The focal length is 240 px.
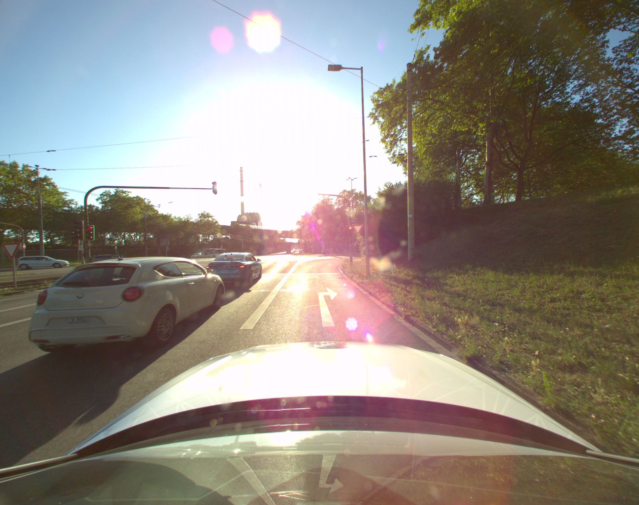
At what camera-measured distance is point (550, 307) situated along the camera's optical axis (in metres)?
4.57

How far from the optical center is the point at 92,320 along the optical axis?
333 centimetres

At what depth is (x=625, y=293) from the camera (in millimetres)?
4231

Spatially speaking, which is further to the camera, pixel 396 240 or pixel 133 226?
pixel 133 226

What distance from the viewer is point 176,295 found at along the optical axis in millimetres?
4351

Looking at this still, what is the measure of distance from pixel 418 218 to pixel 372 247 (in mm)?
4695

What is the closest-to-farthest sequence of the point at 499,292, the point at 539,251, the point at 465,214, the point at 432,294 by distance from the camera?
the point at 499,292, the point at 432,294, the point at 539,251, the point at 465,214

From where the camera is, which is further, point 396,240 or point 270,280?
point 396,240

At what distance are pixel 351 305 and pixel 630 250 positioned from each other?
274 inches

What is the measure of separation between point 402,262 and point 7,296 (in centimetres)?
1727

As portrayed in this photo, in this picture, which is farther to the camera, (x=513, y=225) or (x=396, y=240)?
(x=396, y=240)

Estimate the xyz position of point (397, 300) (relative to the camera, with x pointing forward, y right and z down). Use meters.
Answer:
(6.38, 1.97, 1.31)

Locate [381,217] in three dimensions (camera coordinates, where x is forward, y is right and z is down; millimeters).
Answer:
(18524, 4434, -2547)

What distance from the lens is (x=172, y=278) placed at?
439 centimetres

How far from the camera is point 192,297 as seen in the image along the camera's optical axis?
4943mm

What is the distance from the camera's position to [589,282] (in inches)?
197

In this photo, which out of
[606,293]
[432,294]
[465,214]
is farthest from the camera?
[465,214]

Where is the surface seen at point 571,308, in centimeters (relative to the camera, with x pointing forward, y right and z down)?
(432, 446, 103)

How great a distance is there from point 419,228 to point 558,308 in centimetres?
1337

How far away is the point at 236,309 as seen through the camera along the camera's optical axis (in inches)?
244

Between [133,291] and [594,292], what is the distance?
7.60m

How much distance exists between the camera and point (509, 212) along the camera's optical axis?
1405 centimetres

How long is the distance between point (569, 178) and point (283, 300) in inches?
2095
